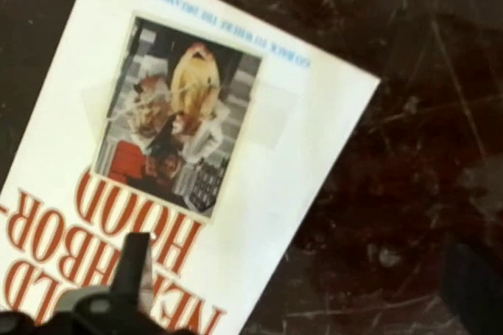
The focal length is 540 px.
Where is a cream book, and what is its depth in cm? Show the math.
Pixel: (196, 115)
Edge pixels: (20, 144), (275, 266)
Span in the image = √((275 − 20)² + (266 − 144)²) = 283 px
Real span ≈ 11.4 cm
Depth = focal length × real span / span in the image = 540 × 11.4 / 283 = 21.8 cm
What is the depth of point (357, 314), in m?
0.20
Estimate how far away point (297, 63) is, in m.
0.19
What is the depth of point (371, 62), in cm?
18.4
